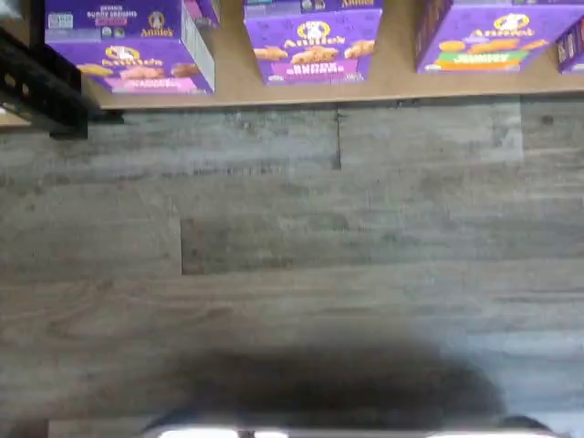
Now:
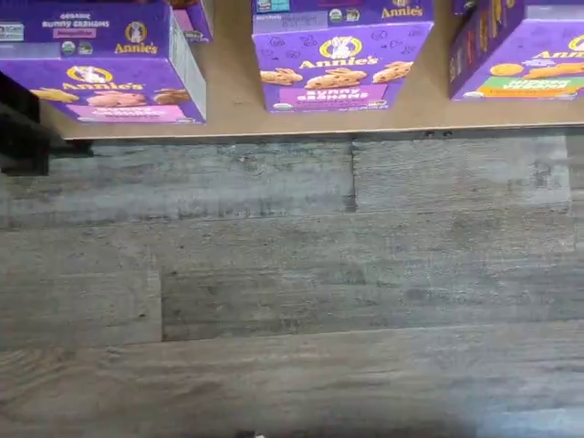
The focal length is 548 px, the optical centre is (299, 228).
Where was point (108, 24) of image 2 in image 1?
[135, 13]
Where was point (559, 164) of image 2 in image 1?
[514, 127]
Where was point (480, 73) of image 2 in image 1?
[432, 49]
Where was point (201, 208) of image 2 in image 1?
[212, 166]
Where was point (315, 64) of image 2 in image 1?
[295, 43]
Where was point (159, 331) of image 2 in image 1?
[179, 267]
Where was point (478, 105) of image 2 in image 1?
[440, 76]
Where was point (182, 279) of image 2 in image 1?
[197, 225]
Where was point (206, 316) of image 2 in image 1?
[217, 254]
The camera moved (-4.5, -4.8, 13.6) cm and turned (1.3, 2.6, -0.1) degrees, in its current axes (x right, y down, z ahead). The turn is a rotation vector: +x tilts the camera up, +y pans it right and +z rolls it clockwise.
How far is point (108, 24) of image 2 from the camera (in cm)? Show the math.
Match in image 1: (135, 13)
Lens distortion: small
Without the rotation = (135, 13) rotated by (-1.3, -2.6, 0.1) degrees = (109, 24)
Shift in x = 109 - 108 = 1 px, too small to triangulate
Depth ≈ 41.4 cm
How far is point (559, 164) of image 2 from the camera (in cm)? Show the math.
Match in image 1: (514, 127)
Lens distortion: small
Without the rotation = (514, 127) rotated by (-1.3, -2.6, 0.1) degrees = (485, 142)
Shift in x = 485 - 559 = -74 px
Pixels from centre = 485 - 299 = 186 px
Depth = (focal length · move right - pixels from centre · move ahead) / shift = (548 · (-4.5) - 186 · 13.6) / (-74) = (-2466 - 2529.6) / (-74) = -4995.6 / (-74) = 67.5 cm
